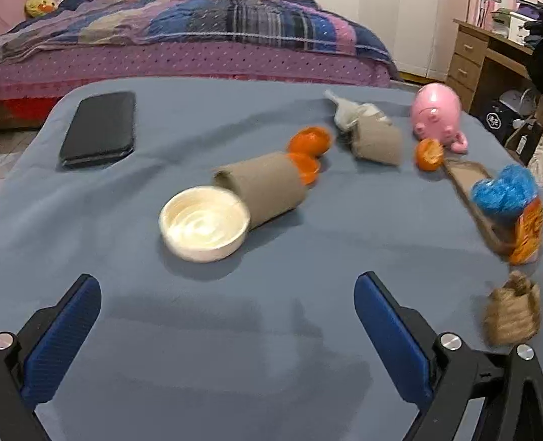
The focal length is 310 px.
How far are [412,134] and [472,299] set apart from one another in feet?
0.877

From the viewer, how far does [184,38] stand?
1004 millimetres

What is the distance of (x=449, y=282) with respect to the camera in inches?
8.37

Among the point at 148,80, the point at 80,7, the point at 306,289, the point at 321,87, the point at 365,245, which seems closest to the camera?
the point at 306,289

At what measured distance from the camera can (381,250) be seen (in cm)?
23.2

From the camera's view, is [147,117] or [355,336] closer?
[355,336]

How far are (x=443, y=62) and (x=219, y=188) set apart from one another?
3.130m

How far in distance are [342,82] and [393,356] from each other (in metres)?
1.276

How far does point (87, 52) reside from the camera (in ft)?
3.166

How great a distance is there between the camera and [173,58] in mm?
1047

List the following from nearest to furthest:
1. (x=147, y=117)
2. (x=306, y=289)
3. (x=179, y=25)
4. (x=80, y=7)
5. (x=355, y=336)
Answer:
(x=355, y=336)
(x=306, y=289)
(x=147, y=117)
(x=179, y=25)
(x=80, y=7)

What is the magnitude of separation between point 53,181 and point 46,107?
130.4 centimetres

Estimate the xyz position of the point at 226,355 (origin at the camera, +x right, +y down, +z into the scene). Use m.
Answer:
(-0.022, 0.076, 0.161)

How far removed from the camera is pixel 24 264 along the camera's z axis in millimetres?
171

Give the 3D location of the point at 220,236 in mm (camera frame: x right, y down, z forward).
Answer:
(-35, 11, 213)

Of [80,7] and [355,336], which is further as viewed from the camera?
[80,7]

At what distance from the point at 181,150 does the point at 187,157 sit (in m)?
0.010

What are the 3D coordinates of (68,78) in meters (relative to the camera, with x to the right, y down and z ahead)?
(-0.856, -0.599, 1.020)

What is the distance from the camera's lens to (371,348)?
0.564 feet

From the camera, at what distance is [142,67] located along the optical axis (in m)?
1.052

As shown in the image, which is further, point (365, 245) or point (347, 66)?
point (347, 66)

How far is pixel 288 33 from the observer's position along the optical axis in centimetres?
105.1

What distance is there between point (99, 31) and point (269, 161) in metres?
1.215
